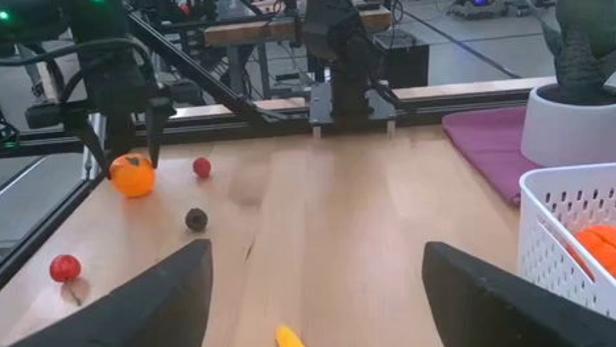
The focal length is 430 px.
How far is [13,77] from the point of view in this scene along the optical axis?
12.427ft

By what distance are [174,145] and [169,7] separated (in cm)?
169.2

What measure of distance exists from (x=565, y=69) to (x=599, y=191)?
0.204 meters

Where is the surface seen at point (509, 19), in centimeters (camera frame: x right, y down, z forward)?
(235.1, -179.9, 519.7)

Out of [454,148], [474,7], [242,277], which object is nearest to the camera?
[242,277]

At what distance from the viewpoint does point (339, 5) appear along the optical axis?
1.924 ft

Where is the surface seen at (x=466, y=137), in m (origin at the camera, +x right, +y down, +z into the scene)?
(0.208, -0.046, 0.579)

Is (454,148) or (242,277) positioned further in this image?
(454,148)

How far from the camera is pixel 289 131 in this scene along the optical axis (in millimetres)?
669

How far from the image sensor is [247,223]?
17.85 inches

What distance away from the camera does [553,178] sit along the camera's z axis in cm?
31.7

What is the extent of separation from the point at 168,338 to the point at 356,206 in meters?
0.404

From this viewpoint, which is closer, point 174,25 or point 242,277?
point 242,277

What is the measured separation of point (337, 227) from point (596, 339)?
37.2cm

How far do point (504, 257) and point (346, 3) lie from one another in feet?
1.285

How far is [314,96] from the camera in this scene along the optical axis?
2.329 feet

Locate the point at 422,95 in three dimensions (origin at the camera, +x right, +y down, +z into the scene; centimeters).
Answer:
(18.6, -12.7, 71.7)

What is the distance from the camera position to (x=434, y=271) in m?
0.102

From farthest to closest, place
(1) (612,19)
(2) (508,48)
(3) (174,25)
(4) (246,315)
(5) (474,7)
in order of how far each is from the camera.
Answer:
(5) (474,7) → (2) (508,48) → (3) (174,25) → (1) (612,19) → (4) (246,315)

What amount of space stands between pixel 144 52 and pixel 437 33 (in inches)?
180.64

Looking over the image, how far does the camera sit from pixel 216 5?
2105 mm

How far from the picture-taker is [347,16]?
58.8cm

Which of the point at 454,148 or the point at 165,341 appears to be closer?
the point at 165,341
